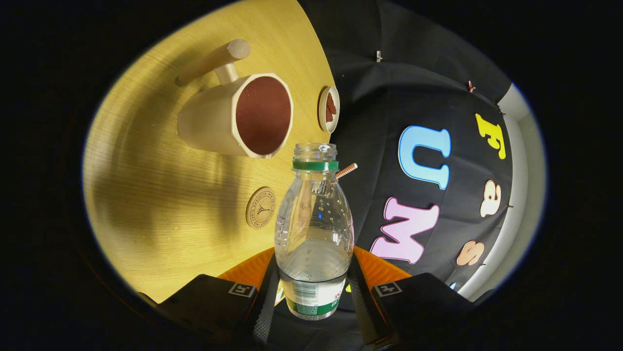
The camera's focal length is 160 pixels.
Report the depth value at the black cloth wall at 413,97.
around 66.0 centimetres
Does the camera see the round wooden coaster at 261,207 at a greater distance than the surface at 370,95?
no
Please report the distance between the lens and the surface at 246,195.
around 24.7 centimetres
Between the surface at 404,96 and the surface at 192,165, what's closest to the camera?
the surface at 192,165
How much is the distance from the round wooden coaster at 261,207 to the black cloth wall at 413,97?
around 97.6 centimetres
